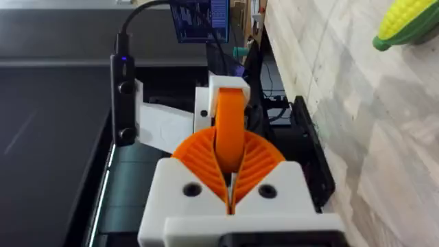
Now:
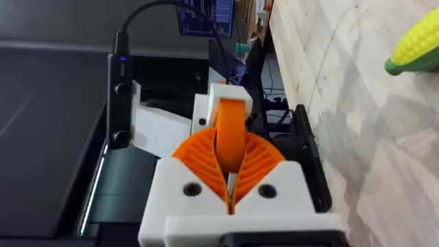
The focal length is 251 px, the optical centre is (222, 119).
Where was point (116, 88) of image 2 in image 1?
[119, 87]
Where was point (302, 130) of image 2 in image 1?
[302, 119]
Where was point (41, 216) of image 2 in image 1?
[49, 230]
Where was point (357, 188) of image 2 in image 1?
[357, 169]
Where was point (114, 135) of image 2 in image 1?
[120, 133]
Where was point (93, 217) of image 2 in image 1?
[101, 229]
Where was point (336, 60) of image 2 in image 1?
[329, 48]
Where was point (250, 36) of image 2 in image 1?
[246, 40]
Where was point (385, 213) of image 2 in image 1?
[386, 187]
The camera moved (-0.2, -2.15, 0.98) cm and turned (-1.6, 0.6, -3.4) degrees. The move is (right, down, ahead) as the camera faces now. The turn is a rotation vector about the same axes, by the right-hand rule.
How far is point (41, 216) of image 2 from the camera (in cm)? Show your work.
In image 1: (49, 230)
Lens distortion: small
With the camera's turn undone = (49, 230) rotated by (1.6, -0.6, 3.4) degrees = (41, 212)
Disparity in y = 212 - 216 = -4 px, too small to triangulate
Depth by eye ≈ 193.7 cm
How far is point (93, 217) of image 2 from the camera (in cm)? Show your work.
In image 1: (101, 229)
Lens distortion: small
With the camera's turn undone = (101, 229) rotated by (1.6, -0.6, 3.4) degrees = (93, 214)
Disparity in y = 214 - 217 = -3 px, too small to triangulate
Depth by eye ≈ 234.3 cm
